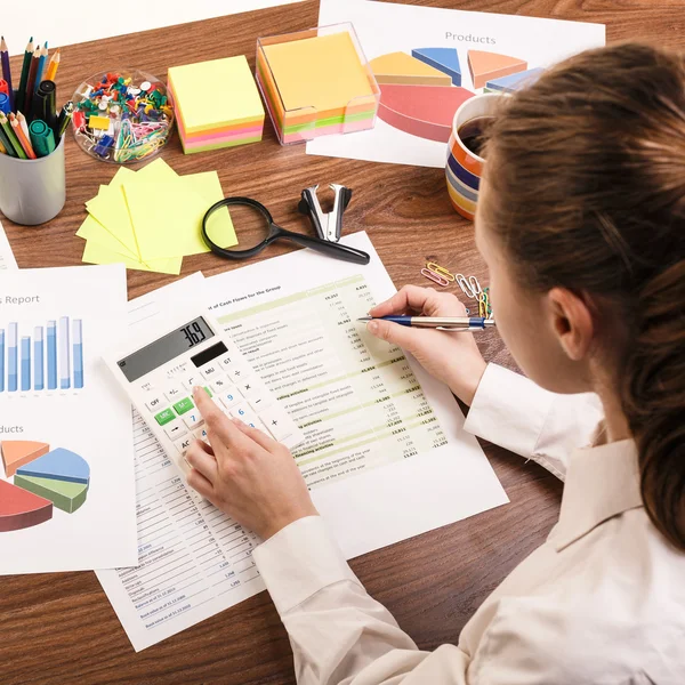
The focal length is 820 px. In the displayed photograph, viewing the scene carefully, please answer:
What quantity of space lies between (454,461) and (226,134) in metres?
0.49

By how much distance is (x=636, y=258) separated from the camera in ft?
1.81

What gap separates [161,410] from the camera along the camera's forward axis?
0.86m

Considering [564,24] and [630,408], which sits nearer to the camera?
[630,408]

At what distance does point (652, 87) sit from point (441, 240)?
47cm

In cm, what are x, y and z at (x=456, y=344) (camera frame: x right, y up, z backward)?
(13, 0, -94)

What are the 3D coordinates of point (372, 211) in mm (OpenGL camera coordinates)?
(38, 165, -1032)

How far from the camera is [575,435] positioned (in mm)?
922

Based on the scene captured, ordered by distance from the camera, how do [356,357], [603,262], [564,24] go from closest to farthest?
1. [603,262]
2. [356,357]
3. [564,24]

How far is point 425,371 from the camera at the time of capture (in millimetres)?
945

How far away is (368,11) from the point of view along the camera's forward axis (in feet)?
3.88

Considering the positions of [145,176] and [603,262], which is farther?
[145,176]

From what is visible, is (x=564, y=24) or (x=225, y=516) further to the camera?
(x=564, y=24)

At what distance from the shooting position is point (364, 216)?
1.03m

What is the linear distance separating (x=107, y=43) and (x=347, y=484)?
661 millimetres

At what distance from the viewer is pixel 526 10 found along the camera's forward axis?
1.22m

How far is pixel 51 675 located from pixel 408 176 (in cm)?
70

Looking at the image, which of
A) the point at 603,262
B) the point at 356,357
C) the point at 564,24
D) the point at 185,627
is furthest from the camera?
the point at 564,24

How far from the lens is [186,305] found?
931mm

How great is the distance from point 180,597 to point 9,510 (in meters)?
0.18

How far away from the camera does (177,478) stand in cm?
84

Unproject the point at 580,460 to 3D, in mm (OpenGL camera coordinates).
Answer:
(214, -106, -736)

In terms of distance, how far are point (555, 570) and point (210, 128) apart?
65 centimetres
